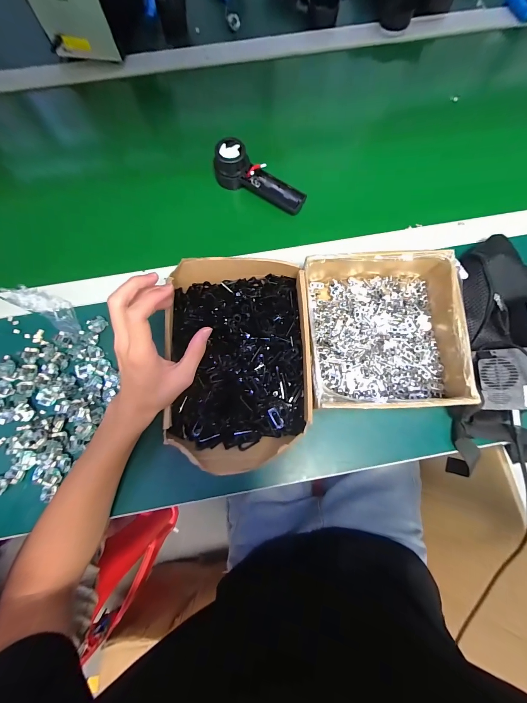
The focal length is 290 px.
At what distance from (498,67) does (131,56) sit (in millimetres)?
769

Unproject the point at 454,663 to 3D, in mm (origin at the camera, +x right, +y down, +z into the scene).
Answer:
(271, 441, 405)

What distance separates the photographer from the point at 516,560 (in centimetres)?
43.3

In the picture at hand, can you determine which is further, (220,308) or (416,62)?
(416,62)

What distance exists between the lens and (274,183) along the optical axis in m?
0.47

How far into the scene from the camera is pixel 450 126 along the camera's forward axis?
629 mm

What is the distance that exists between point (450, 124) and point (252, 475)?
2.719 ft

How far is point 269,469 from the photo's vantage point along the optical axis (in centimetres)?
39.8

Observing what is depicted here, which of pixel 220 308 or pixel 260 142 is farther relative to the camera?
pixel 260 142

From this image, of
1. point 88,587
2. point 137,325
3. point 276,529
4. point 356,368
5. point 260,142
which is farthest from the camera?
point 260,142

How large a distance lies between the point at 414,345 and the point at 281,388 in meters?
0.20

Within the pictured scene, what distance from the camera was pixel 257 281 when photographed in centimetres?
41.2

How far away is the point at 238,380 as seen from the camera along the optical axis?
14.89 inches

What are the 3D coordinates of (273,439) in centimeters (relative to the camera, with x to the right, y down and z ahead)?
(1.3, 11.5, 37.2)

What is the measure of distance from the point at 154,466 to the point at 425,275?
48.0 cm

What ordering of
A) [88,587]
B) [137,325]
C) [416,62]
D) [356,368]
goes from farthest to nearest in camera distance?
[416,62] → [88,587] → [356,368] → [137,325]

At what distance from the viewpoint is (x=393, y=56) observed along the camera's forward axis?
24.89 inches

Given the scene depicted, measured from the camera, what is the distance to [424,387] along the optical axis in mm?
396

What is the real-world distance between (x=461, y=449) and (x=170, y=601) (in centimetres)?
90.6

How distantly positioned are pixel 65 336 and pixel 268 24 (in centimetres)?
71.5

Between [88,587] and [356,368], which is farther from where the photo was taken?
[88,587]

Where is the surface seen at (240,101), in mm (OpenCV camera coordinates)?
(-59, -656, 752)

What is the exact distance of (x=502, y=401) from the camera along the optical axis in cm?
36.7
